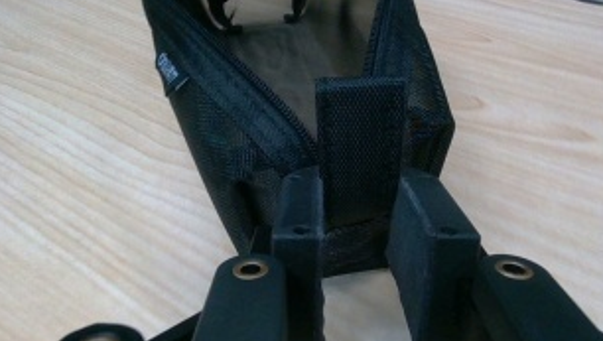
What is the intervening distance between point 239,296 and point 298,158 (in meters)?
0.04

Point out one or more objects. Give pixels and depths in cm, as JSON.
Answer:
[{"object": "pouch", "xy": [292, 75], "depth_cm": 23.6}]

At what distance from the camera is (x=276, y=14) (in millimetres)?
282

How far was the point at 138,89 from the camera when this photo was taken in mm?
242

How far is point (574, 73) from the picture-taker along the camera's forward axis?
8.91 inches

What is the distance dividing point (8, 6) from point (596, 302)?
1.345ft

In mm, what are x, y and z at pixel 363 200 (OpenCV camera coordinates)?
(15, 7, 100)

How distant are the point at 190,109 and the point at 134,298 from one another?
7.5 centimetres

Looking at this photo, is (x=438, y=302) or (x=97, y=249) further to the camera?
(x=97, y=249)

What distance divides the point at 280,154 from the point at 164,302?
81mm

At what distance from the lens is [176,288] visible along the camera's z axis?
5.99 inches

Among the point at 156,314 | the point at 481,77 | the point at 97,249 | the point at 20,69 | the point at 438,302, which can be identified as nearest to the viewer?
the point at 438,302

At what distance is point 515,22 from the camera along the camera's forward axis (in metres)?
0.27

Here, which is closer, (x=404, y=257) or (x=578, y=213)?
(x=404, y=257)

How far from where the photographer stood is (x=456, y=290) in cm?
7.5

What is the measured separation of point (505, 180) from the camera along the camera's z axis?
0.18m

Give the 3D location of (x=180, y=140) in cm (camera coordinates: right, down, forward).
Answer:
(-5.8, -1.4, 20.9)

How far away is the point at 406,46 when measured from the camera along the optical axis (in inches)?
4.86
